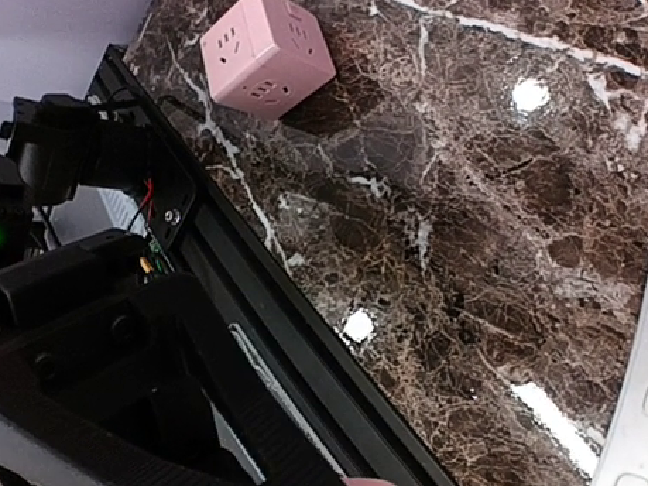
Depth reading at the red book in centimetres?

Can't see any red book

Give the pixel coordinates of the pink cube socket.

(268, 47)

